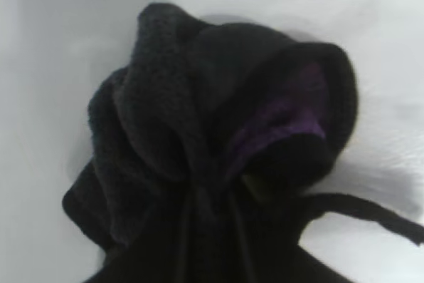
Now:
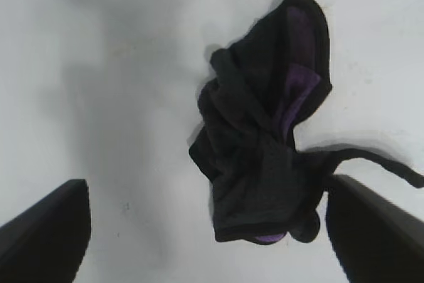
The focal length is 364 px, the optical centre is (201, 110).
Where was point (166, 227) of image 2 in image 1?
out of view
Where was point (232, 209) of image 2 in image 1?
out of view
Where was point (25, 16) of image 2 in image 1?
out of view
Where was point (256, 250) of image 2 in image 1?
out of view
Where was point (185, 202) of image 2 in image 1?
out of view
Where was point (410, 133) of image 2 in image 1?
out of view
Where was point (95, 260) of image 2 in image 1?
out of view
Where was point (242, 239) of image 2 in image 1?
out of view
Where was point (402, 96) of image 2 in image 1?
out of view
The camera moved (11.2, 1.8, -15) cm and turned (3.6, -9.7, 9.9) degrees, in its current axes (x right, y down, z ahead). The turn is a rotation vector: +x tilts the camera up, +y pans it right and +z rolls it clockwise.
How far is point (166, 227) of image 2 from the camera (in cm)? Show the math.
Match in image 1: out of view, so can't triangulate
Estimated depth ~ 25.6 cm
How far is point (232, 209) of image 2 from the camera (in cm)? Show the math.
Match in image 1: out of view, so can't triangulate
Estimated depth ~ 21.8 cm
